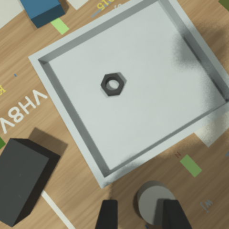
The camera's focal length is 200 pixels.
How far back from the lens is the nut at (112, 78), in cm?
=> About 16.4 centimeters.
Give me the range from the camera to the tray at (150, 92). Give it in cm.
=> Close to 16.5 centimeters.
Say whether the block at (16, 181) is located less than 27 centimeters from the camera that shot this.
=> yes
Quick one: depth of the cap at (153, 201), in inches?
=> Its depth is about 5.4 inches.
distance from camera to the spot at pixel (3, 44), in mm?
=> Around 183 millimeters.
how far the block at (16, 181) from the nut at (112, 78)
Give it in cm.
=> It's about 10.0 centimeters.
